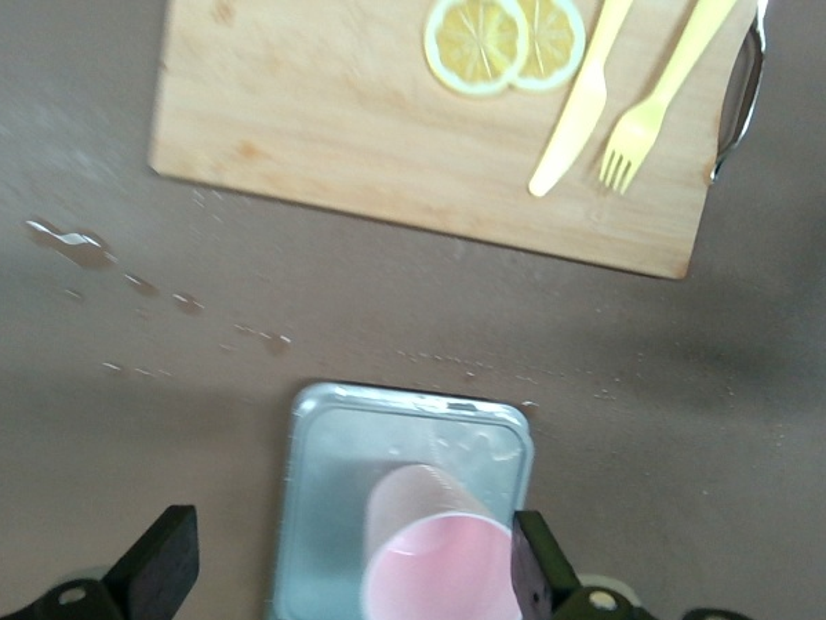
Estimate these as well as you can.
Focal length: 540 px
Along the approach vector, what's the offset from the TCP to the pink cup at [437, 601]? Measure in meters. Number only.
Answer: 0.093
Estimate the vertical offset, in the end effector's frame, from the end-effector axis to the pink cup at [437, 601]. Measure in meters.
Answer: 0.077 down
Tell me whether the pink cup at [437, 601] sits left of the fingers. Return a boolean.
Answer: False
